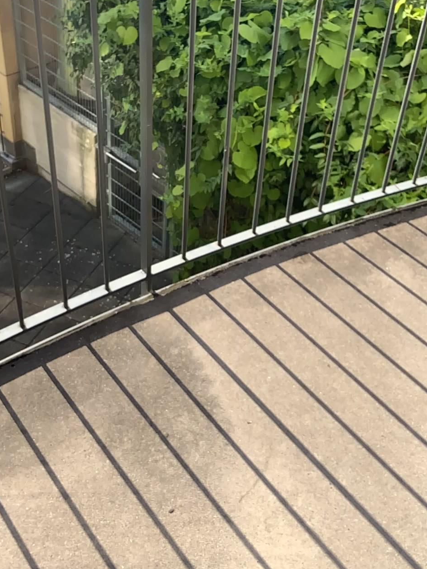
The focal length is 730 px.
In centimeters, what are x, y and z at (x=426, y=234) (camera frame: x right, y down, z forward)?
(68, -16, 236)

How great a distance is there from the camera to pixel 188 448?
1706mm

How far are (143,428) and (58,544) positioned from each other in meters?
0.33

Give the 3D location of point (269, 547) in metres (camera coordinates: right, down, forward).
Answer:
(0.11, 0.54, 1.54)

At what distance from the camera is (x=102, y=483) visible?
5.31 feet

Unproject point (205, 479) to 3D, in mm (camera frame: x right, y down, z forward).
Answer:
(-19, 430, 1649)

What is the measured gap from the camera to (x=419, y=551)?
5.15 feet

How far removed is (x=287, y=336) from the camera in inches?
78.7

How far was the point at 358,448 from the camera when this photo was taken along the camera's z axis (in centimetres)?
175

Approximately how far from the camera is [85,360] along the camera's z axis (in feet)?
6.14

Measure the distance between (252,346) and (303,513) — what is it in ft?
1.59

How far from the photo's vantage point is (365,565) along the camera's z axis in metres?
1.54

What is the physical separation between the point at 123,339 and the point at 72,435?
0.32m

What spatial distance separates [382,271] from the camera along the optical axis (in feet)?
7.28

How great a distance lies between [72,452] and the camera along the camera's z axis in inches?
65.7
